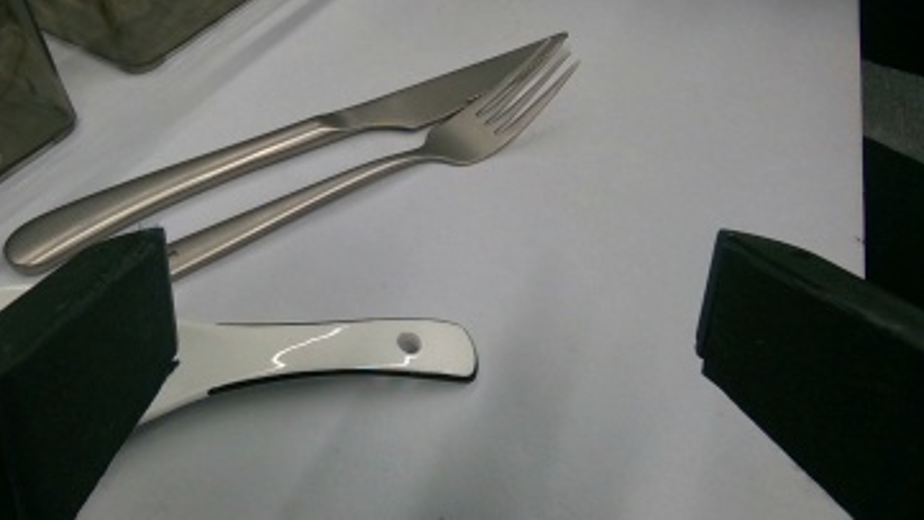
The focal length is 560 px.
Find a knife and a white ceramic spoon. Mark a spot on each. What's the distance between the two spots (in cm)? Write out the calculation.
Knife: pixel (85, 219), depth ≈ 17.3 cm
White ceramic spoon: pixel (234, 354), depth ≈ 15.0 cm
Offset in the image plane ≈ 6.4 cm
Depth offset = 17.3 − 15.0 = 2.3 cm
Total distance = √(offset in the image plane² + depth offset²) = √(6.4² + 2.3²) = 6.8 cm
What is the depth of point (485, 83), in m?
0.23
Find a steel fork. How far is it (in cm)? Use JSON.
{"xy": [467, 139], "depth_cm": 20.8}
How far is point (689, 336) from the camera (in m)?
0.16
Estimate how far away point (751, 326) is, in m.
0.07
